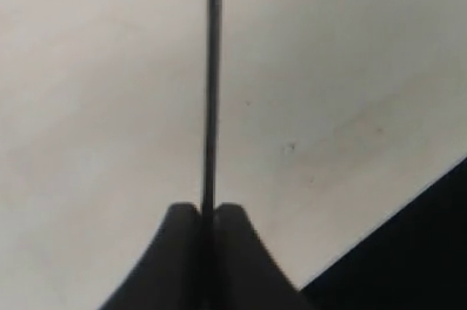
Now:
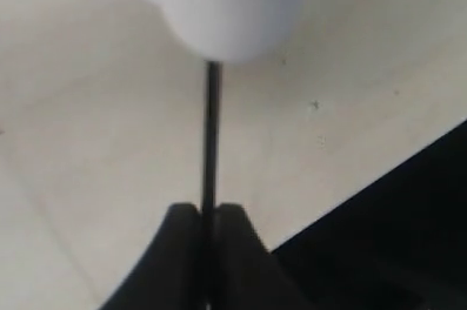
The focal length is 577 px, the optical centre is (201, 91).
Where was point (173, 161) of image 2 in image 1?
[150, 209]
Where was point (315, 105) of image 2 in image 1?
[292, 146]
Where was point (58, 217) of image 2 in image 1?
[38, 272]
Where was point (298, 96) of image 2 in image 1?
[272, 136]
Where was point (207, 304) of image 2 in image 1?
on the gripper
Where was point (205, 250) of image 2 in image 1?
on the gripper
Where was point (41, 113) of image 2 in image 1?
[11, 165]
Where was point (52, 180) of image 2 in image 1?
[28, 232]
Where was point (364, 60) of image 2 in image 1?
[336, 95]
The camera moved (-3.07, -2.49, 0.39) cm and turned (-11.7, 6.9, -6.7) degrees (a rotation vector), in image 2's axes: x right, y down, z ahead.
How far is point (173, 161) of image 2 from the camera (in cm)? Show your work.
Match in image 1: (150, 209)
Lens distortion: small
Corrected for the turn = (150, 209) rotated by (11.7, -6.9, 6.7) degrees = (74, 80)
Parallax in x = 74 − 173 = -99 px
Pixels from centre = 74 − 201 = -127 px
Depth = (focal length × move right − pixels from centre × move ahead) ÷ parallax = (577 × (-3.07) − (-127) × 0.39) ÷ (-99) = (-1771.39 − (-49.53)) ÷ (-99) = -1721.86 ÷ (-99) = 17.4 cm
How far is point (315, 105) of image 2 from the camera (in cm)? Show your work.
Match in image 1: (292, 146)
Lens distortion: small
Corrected for the turn = (292, 146) rotated by (11.7, -6.9, 6.7) degrees = (222, 34)
Parallax in x = 222 − 315 = -93 px
Pixels from centre = 222 − 201 = 21 px
Depth = (focal length × move right − pixels from centre × move ahead) ÷ parallax = (577 × (-3.07) − 21 × 0.39) ÷ (-93) = (-1771.39 − 8.19) ÷ (-93) = -1779.58 ÷ (-93) = 19.1 cm
